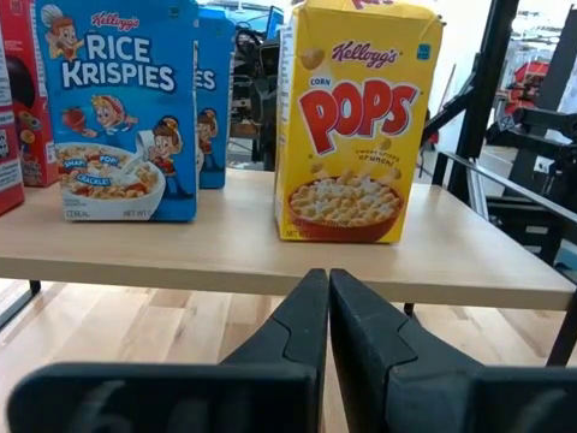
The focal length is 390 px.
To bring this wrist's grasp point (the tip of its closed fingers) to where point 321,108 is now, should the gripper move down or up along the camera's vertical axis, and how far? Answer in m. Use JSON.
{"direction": "up", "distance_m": 0.073}

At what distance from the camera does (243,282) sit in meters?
0.19

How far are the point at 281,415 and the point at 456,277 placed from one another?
0.630ft

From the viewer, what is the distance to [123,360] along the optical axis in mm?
332

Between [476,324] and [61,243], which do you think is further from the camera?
[476,324]

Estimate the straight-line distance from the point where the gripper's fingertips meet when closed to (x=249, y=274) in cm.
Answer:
8.4

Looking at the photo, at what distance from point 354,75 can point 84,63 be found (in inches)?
5.27

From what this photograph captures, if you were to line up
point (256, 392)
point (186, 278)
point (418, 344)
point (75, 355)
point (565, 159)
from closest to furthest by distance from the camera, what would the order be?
1. point (256, 392)
2. point (418, 344)
3. point (186, 278)
4. point (75, 355)
5. point (565, 159)

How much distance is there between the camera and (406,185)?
21.4cm

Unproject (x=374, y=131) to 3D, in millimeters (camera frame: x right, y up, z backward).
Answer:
(44, 43, -199)

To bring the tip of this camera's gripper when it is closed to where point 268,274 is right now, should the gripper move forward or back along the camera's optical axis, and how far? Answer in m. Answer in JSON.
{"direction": "forward", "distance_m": 0.078}

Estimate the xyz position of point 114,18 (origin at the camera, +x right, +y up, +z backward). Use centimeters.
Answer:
(-8.5, 9.7, -19.2)

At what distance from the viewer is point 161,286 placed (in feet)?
0.61

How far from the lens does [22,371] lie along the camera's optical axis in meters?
0.31

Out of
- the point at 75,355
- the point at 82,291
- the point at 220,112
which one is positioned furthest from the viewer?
the point at 82,291

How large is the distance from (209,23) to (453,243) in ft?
0.71

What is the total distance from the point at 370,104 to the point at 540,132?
756 mm

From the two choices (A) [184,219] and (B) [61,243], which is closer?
(B) [61,243]

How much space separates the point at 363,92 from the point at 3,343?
0.36 meters

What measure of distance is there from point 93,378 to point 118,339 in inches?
14.24

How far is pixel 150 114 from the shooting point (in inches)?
8.19

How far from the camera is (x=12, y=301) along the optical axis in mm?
389

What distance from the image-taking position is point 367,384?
0.07 meters

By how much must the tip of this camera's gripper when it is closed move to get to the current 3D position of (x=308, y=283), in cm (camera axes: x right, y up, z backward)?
(-0.8, 0.4, 1.6)

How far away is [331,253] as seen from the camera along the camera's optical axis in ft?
0.70

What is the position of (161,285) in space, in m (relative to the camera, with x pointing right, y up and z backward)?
(-0.060, -0.033, -0.185)
